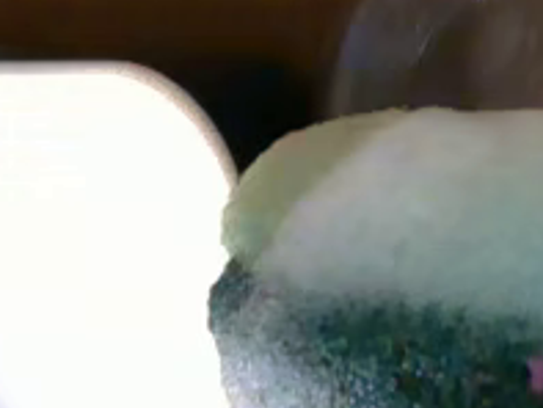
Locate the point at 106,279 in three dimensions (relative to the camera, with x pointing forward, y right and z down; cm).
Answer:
(25.5, -4.3, 2.0)

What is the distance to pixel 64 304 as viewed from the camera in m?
0.269

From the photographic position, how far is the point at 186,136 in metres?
0.220

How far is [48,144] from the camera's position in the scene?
9.77 inches

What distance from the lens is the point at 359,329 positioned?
0.075 metres

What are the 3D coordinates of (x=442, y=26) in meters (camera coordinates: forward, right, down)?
(0.174, 0.034, -0.035)

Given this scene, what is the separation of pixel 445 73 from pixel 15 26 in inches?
4.93

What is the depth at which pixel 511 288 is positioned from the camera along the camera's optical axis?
0.072 m

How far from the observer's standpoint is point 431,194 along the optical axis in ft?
0.254

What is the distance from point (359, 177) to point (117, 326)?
18.9 centimetres

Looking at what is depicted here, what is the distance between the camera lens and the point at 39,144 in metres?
0.250

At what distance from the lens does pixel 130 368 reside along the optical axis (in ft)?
0.862

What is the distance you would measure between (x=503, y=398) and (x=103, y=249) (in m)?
0.192

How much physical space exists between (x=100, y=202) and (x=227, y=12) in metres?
0.066

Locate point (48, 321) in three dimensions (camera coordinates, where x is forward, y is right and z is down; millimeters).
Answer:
(278, -63, 34)

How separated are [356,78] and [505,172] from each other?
0.370 ft

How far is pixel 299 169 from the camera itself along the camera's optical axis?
0.087m
